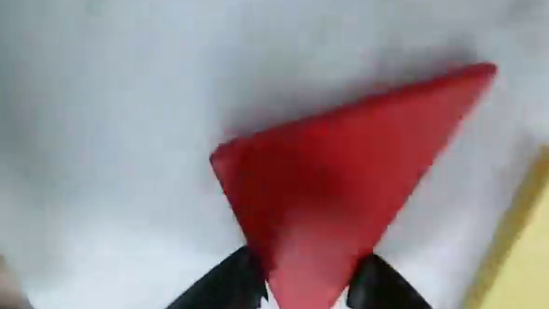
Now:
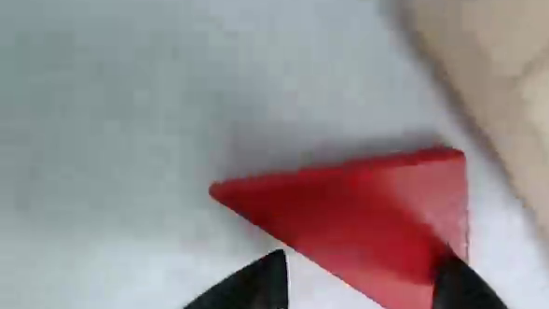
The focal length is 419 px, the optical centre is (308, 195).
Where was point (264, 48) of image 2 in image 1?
out of view
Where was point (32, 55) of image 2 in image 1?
out of view
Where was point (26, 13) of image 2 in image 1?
out of view
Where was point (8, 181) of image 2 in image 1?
out of view
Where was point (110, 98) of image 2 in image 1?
out of view
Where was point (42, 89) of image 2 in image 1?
out of view
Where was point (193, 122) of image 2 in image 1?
out of view
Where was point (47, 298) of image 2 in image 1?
out of view
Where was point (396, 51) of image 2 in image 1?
out of view
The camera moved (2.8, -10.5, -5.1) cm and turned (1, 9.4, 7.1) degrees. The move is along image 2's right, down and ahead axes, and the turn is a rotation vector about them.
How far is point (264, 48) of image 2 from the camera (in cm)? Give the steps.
Same point in image 1: out of view, so can't triangulate
Depth: about 10.2 cm
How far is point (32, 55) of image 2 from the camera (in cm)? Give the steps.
Same point in image 1: out of view, so can't triangulate
Depth: about 10.6 cm
